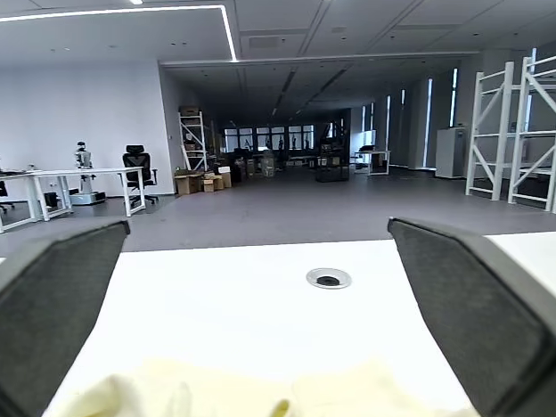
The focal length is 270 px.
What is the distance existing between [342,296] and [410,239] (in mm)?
302

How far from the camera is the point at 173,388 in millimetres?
212

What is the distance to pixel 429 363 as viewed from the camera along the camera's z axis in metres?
0.23

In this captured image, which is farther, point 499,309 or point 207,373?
point 207,373

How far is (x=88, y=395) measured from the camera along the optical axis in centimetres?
20.6

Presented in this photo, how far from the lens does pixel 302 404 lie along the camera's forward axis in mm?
194

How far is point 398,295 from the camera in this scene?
0.36m

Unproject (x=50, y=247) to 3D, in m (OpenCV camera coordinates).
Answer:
(-0.051, 0.009, 0.060)

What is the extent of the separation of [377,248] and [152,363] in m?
0.45

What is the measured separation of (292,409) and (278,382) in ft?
0.09

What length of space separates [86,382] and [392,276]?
39.4cm

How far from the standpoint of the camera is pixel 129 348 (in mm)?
262

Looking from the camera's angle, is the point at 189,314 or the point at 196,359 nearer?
the point at 196,359

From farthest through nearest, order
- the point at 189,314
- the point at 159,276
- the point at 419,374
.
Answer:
the point at 159,276 → the point at 189,314 → the point at 419,374

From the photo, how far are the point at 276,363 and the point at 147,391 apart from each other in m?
0.11

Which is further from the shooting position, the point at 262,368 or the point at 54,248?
the point at 262,368

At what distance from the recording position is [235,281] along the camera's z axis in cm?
41.5

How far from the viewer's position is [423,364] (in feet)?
0.76

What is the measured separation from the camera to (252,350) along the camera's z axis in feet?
0.84

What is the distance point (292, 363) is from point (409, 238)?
0.670 ft

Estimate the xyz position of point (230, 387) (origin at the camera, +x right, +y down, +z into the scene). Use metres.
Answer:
(-0.038, 0.145, 0.212)

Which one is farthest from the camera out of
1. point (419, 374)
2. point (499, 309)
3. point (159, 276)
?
point (159, 276)

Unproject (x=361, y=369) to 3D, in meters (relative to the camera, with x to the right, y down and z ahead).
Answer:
(0.072, 0.139, 0.227)
